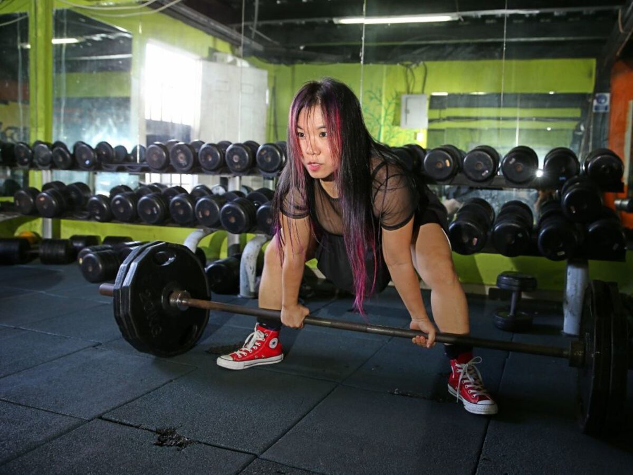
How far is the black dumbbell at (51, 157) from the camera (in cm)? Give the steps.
Edge pixels: (32, 155), (71, 155)
Physical size ≈ 30.7 cm
Size in pixels = 71 − 32 = 39 px
Focal length ≈ 550 px
Depth = focal length × physical size ÷ size in pixels = 550 × 30.7 ÷ 39 = 432.9 cm
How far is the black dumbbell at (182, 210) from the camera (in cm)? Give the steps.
Edge pixels: (183, 193), (183, 226)
Physical size ≈ 21.6 cm
Size in pixels = 226 − 193 = 33 px
Depth = focal length × physical size ÷ size in pixels = 550 × 21.6 ÷ 33 = 360.0 cm
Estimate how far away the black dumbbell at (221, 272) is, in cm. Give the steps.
Edge pixels: (228, 256), (228, 294)
Physical size ≈ 23.6 cm
Size in pixels = 294 − 256 = 38 px
Depth = focal length × physical size ÷ size in pixels = 550 × 23.6 ÷ 38 = 341.6 cm
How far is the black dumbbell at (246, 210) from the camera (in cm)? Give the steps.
Edge pixels: (220, 220), (270, 205)
Physical size ≈ 32.1 cm
Size in pixels = √((270 − 220)² + (220 − 205)²) = 52 px
Depth = focal length × physical size ÷ size in pixels = 550 × 32.1 ÷ 52 = 339.5 cm
